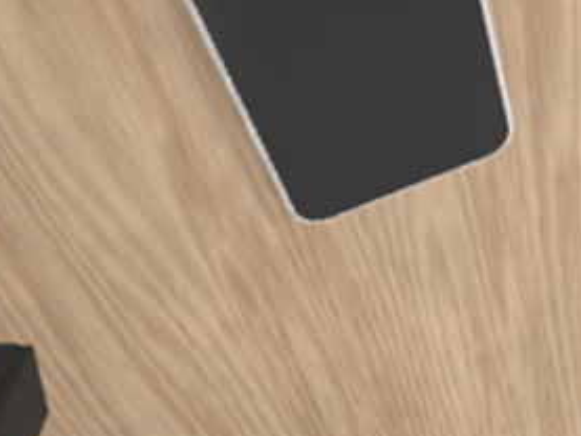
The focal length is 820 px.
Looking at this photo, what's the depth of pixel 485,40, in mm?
~234 millimeters

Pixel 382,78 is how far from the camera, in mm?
~237 millimeters

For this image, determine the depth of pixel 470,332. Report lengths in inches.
~13.0 inches

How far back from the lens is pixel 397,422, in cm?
~36.0 centimeters

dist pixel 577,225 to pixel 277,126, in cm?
~12.9 centimeters

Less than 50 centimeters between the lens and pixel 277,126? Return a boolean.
true

